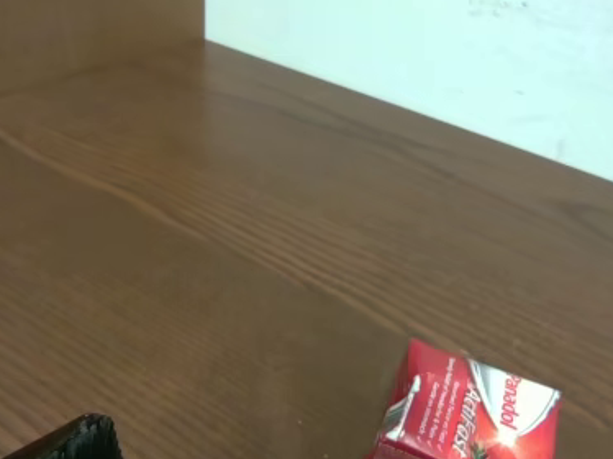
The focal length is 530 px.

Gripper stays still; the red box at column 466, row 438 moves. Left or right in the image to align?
Left.
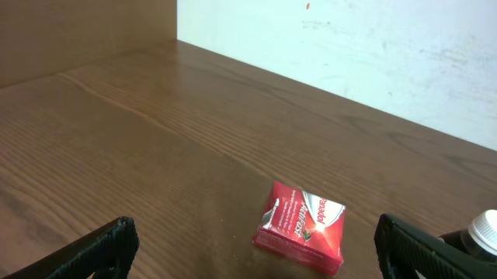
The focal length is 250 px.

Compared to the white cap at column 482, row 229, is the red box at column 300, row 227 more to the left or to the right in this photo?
Left.
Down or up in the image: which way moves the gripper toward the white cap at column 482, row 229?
Down.
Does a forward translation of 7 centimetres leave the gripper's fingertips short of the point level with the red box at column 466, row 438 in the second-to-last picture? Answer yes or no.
Yes.
